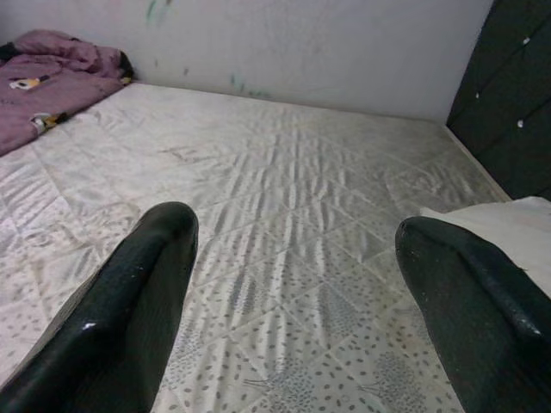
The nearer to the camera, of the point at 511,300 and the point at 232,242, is the point at 511,300.
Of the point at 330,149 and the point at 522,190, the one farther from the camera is the point at 330,149.
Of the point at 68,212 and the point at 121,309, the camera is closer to the point at 121,309.
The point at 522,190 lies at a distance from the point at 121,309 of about 105.1 cm.
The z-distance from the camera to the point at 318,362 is 47.8 cm.
